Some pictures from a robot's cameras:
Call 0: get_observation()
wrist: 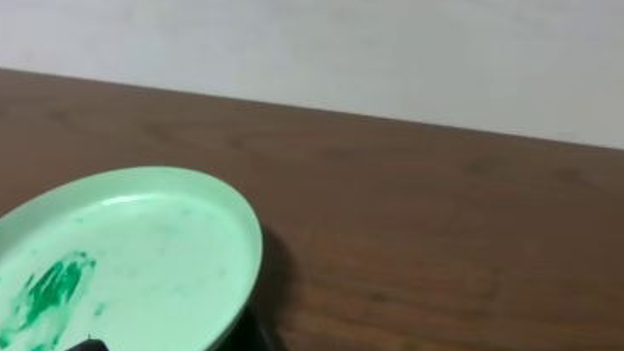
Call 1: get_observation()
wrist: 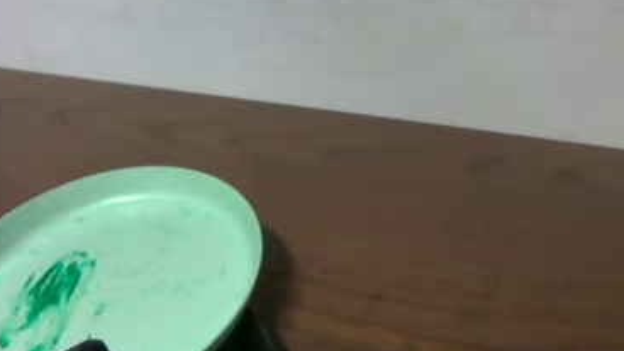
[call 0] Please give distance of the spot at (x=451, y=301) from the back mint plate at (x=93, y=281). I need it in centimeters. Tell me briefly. I get 22.5 centimetres.
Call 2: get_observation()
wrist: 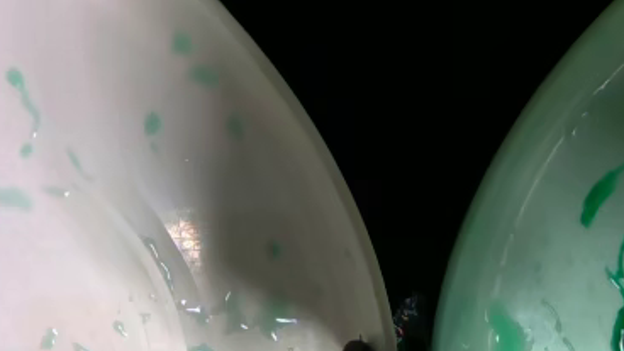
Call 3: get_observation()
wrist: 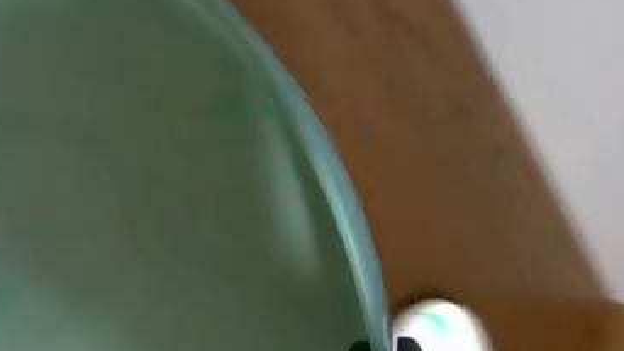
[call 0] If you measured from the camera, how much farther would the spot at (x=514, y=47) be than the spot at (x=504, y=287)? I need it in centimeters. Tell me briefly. By about 16.9 centimetres.
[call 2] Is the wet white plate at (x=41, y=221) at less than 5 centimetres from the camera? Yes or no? no
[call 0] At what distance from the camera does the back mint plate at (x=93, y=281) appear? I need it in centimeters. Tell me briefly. 34.9 centimetres from the camera.
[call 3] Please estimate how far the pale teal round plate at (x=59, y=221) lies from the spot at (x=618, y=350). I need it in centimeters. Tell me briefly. Just about 92.5 centimetres.
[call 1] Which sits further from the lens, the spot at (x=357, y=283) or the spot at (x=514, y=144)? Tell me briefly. The spot at (x=514, y=144) lies farther out.
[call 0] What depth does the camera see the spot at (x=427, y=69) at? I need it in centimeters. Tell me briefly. 57.7 centimetres or so.
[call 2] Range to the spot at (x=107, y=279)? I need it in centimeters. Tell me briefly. Estimated at 10.5 centimetres.
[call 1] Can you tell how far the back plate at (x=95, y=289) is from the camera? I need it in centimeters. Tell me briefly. Estimated at 34.4 centimetres.
